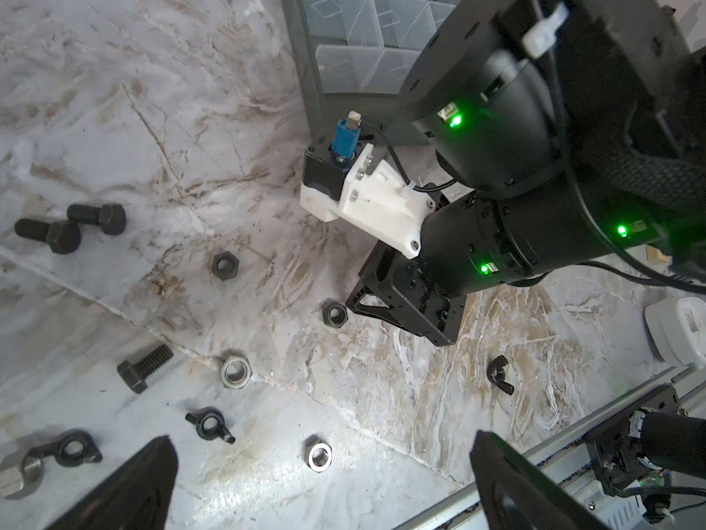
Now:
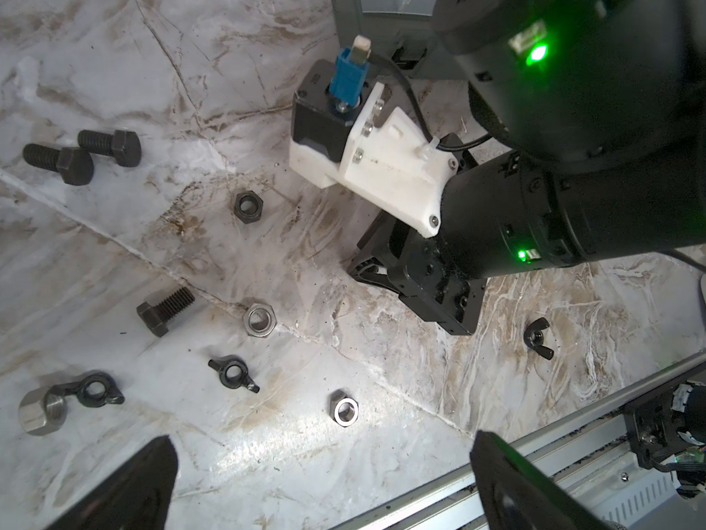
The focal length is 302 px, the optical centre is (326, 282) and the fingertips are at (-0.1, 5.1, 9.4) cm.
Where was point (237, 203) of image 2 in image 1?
[214, 262]
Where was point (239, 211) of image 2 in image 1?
[217, 270]
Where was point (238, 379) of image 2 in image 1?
[215, 430]
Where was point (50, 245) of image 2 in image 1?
[36, 310]
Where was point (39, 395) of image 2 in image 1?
[17, 458]
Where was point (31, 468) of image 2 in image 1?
out of view
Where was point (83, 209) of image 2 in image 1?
[69, 275]
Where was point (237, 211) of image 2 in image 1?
[214, 270]
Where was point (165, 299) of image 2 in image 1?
[145, 357]
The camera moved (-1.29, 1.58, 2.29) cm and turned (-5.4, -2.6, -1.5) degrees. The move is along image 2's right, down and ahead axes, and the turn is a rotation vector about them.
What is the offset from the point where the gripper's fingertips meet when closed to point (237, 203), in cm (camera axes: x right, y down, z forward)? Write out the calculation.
Match in image 1: (214, 262)
Lens distortion: small, but non-square pixels can throw off triangulation
Depth ≈ 23.1 cm
Right of the camera ≈ -6.8 cm
Down from the camera ≈ -5.7 cm
Offset = (right, down, depth) - fingertips = (-6.8, -5.7, 23.1) - (-0.1, 5.1, 9.4) = (-6.7, -10.8, 13.7) cm
Would closing now pinch that exact spot? no
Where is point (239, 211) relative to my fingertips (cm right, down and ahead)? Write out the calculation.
Match in image 1: (217, 270)
Lens distortion: small, but non-square pixels can throw off triangulation
Depth ≈ 22.9 cm
Right of the camera ≈ -6.6 cm
Down from the camera ≈ -5.0 cm
Offset = (right, down, depth) - fingertips = (-6.6, -5.0, 22.9) - (-0.1, 5.1, 9.4) = (-6.5, -10.1, 13.5) cm
Would closing now pinch that exact spot? no
